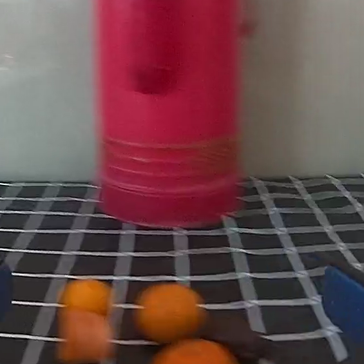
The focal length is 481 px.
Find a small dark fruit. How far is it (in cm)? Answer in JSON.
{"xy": [248, 343], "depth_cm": 23.6}
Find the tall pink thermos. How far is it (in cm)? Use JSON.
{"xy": [171, 36], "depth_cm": 38.6}
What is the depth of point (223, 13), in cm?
40.2
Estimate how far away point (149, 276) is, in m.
0.349
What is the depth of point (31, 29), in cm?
53.1
